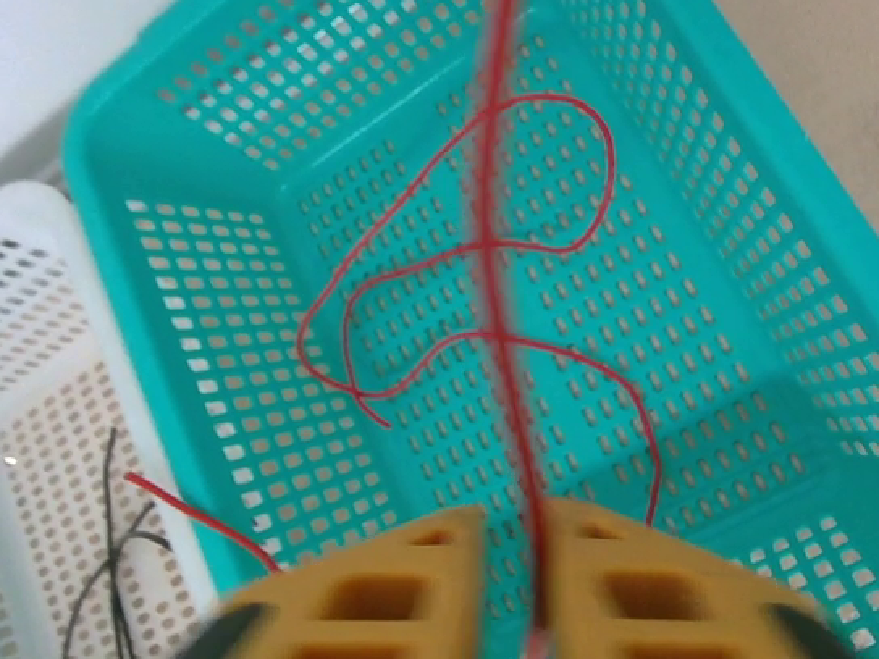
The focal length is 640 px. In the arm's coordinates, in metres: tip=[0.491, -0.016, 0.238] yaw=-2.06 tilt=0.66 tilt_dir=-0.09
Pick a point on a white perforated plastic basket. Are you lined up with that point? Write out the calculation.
White perforated plastic basket: pixel (58, 404)
Spot straight below the gripper: (654, 434)
Error right in the picture: about -0.375 m
Error up in the picture: about 0.010 m
Picture right, in the arm's axes = (cos(yaw), sin(yaw)) = (cos(-2.06), sin(-2.06)) = (-0.470, -0.883)
Picture up, in the arm's axes = (-sin(yaw), cos(yaw)) = (0.883, -0.470)
Move = error right * picture right + error up * picture up = -0.375 * (-0.470, -0.883) + 0.010 * (0.883, -0.470) = (0.185, 0.326) m
New position = tip + move = (0.491, -0.016) + (0.185, 0.326) = (0.676, 0.310) m
Length of the move = sqrt(0.185^2 + 0.326^2) = 0.375 m
Lined up (within 0.02 m)? 0.375 >= 0.02, so no
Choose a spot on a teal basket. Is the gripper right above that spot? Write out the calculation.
Teal basket: pixel (842, 459)
Spot straight below the gripper: (654, 434)
Error right in the picture: about 0.079 m
Error up in the picture: about -0.008 m
Picture right, in the arm's axes = (cos(yaw), sin(yaw)) = (cos(-2.06), sin(-2.06)) = (-0.470, -0.883)
Picture up, in the arm's axes = (-sin(yaw), cos(yaw)) = (0.883, -0.470)
Move = error right * picture right + error up * picture up = 0.079 * (-0.470, -0.883) + (-0.008) * (0.883, -0.470) = (-0.044, -0.066) m
New position = tip + move = (0.491, -0.016) + (-0.044, -0.066) = (0.447, -0.082) m
Length of the move = sqrt((-0.044)^2 + (-0.066)^2) = 0.079 m
Lined up (within 0.02 m)? 0.079 >= 0.02, so no
